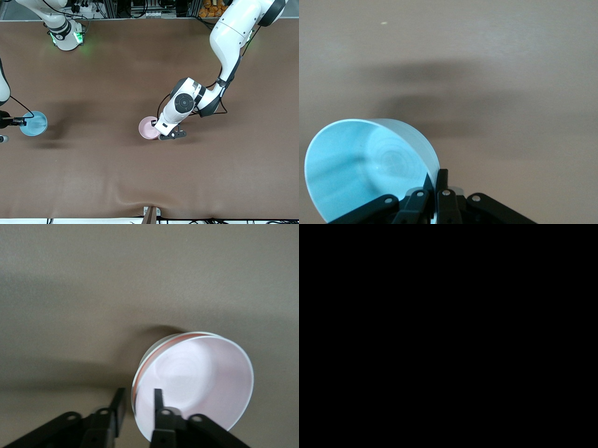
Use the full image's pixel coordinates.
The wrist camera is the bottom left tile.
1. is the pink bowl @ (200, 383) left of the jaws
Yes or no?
no
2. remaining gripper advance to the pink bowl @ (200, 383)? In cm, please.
approx. 3.6 cm
